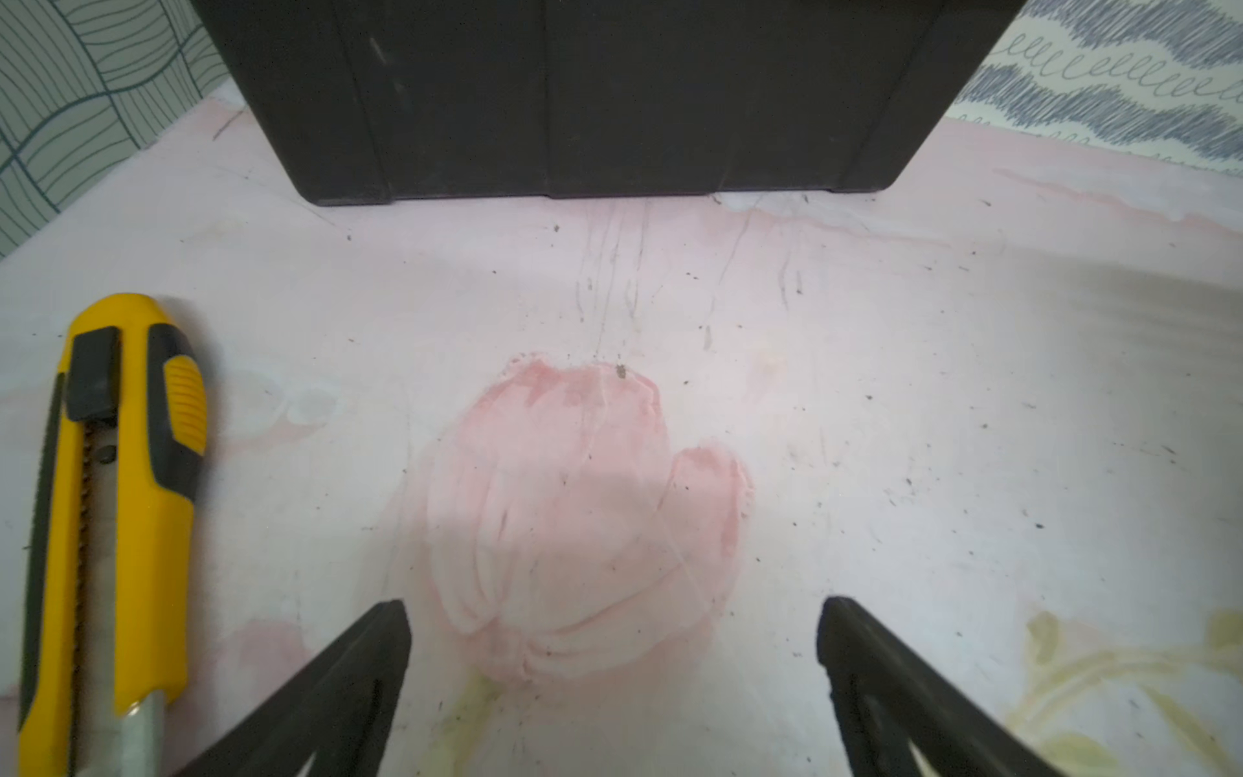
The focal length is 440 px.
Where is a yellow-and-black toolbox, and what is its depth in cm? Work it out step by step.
Position in the image: (605, 101)
Edges: (248, 103), (951, 103)
Size in pixels = 951 - 248 = 703 px
Physical size ≈ 31.4 cm
Distance = focal length · physical size / size in pixels = 440 · 31.4 / 703 = 19.7 cm
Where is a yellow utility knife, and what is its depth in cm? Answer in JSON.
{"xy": [115, 511], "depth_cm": 12.4}
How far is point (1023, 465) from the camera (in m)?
0.178
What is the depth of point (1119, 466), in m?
0.182
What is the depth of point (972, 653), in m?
0.139
